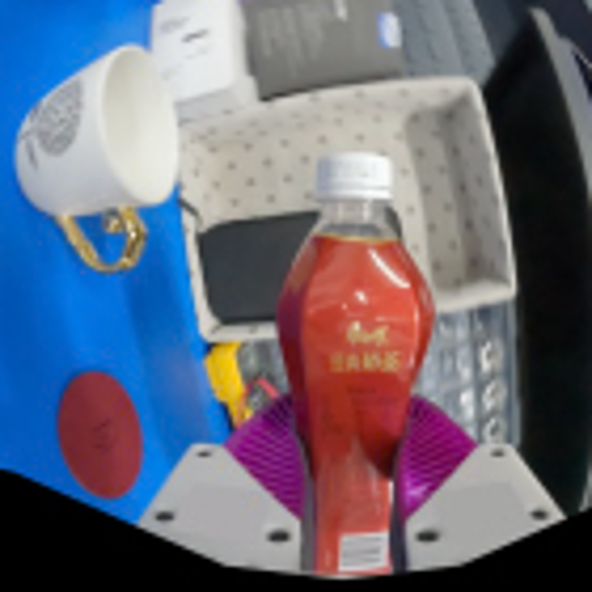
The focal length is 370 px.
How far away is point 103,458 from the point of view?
0.668 ft

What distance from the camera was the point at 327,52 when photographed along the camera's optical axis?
1.259 feet

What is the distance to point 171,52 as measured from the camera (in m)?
0.313

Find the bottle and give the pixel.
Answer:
[361, 344]

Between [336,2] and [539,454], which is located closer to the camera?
[336,2]

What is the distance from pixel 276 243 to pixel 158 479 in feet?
0.847

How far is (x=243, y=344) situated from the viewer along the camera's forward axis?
0.472 metres

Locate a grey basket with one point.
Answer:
(399, 175)

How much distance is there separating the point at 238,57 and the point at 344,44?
0.139 metres

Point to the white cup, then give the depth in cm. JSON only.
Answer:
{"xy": [99, 145], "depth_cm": 13.4}

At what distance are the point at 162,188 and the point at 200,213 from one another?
223 millimetres

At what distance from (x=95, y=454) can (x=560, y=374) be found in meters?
0.545

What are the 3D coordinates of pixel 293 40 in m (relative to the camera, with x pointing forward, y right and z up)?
(0.376, -0.012, 0.310)

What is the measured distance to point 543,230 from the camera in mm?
416

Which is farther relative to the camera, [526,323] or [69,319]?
[526,323]

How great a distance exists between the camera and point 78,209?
6.80 inches

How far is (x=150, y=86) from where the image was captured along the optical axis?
0.183 metres

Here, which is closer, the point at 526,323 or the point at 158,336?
the point at 158,336

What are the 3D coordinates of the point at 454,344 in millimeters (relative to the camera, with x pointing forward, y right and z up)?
(461, 209, -70)

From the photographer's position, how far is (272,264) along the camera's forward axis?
382 millimetres
